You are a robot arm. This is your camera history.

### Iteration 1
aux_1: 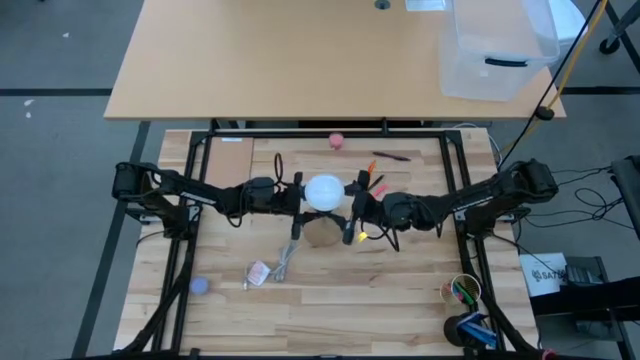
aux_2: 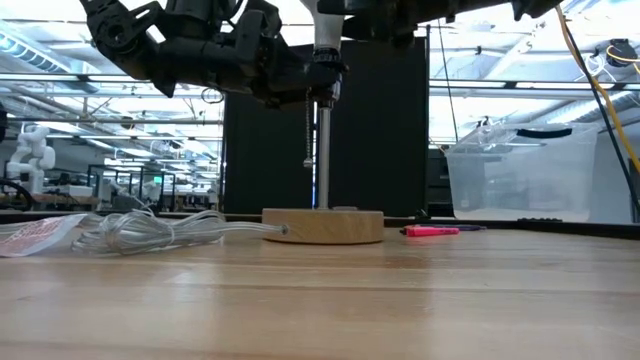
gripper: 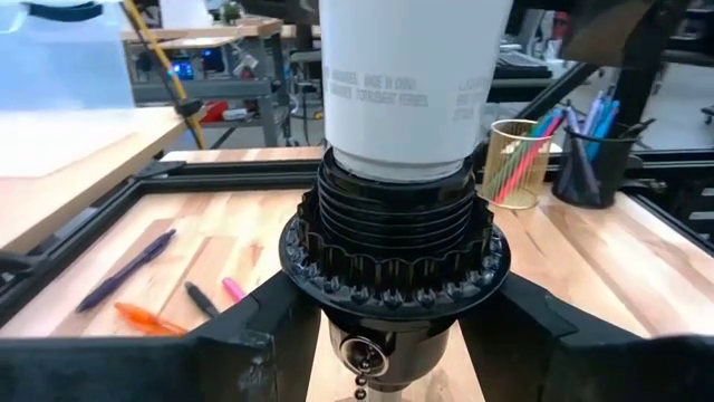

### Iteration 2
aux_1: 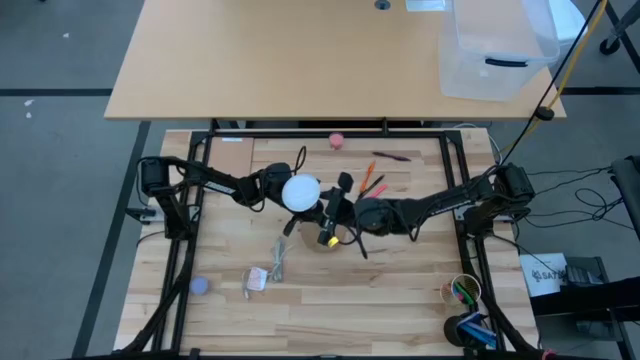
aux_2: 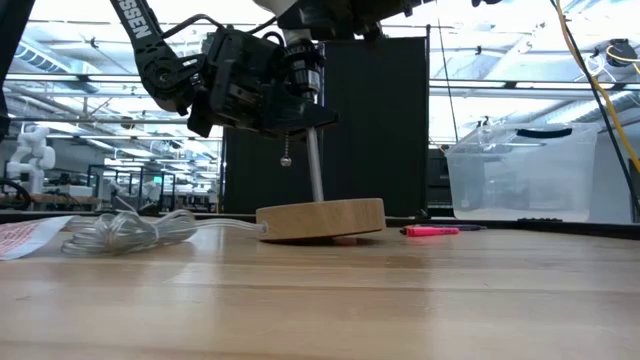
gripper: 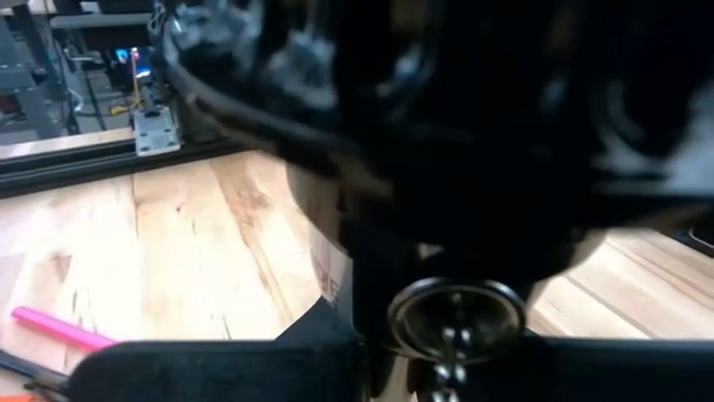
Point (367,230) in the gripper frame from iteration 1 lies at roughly 72mm from the camera.
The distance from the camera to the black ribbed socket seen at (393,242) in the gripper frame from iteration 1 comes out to 71mm.
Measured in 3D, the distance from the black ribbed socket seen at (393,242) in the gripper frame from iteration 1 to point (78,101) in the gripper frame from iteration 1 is 843mm.
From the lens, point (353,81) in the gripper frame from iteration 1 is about 63mm away.
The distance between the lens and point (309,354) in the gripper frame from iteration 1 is 84mm.
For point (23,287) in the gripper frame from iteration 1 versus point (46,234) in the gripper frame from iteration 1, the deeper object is point (46,234) in the gripper frame from iteration 1.
